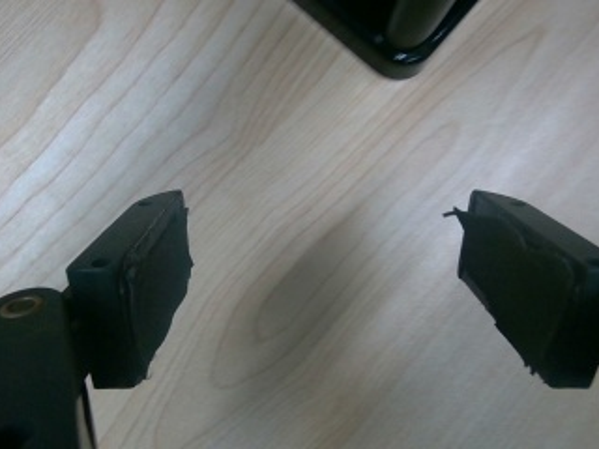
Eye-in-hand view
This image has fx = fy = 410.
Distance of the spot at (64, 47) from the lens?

Approx. 0.142 m

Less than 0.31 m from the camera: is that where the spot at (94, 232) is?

Yes

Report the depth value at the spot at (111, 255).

Approx. 0.073 m

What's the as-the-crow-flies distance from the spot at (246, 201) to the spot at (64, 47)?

Approx. 0.085 m

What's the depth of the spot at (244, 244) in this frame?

Approx. 0.142 m

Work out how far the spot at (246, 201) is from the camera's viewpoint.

Approx. 0.143 m

